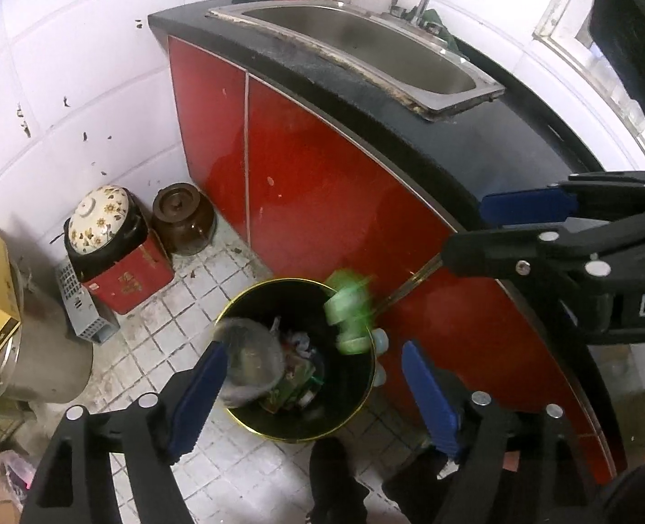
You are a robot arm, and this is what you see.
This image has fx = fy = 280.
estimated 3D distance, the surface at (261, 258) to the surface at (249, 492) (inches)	28.6
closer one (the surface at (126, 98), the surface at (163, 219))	surface at (126, 98)
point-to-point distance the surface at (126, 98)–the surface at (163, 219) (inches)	15.2
